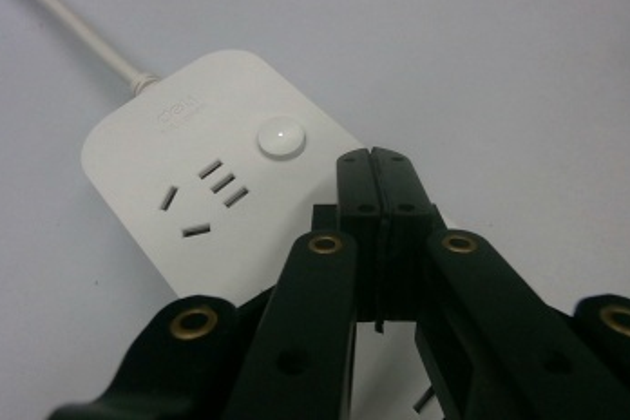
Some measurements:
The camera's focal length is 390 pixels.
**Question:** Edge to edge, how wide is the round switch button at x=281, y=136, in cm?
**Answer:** I'd say 1.4 centimeters.

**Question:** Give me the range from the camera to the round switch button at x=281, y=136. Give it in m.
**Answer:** About 0.121 meters from the camera.

